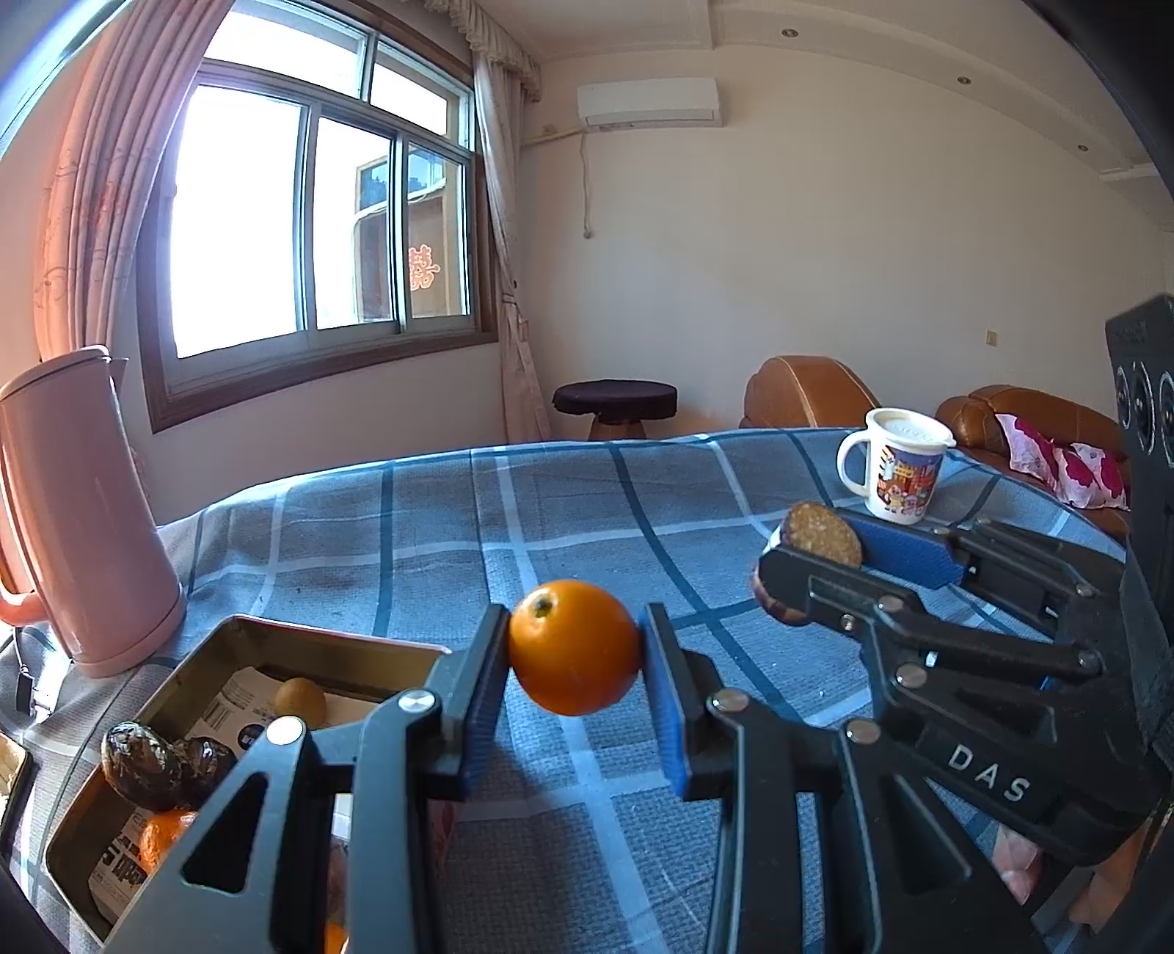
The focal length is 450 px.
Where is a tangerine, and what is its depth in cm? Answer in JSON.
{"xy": [572, 637], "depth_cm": 9.8}
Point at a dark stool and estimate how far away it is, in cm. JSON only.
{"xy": [621, 405], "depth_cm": 198.6}
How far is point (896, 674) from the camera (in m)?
0.068
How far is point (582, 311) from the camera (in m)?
2.361
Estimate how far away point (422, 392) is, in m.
1.718
